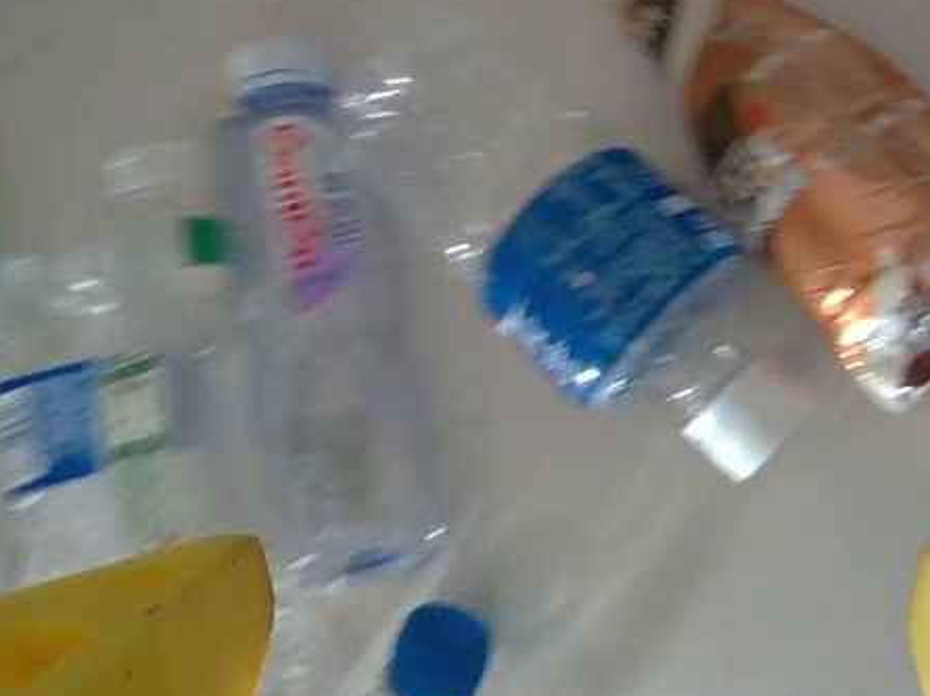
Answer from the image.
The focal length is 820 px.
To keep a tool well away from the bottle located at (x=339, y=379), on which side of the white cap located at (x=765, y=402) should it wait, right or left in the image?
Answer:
right
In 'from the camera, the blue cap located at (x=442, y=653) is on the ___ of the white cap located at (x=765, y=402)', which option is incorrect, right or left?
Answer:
right
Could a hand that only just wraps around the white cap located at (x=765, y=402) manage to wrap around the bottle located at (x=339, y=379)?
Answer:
no
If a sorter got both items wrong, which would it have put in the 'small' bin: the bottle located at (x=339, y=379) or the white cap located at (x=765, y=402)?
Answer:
the bottle
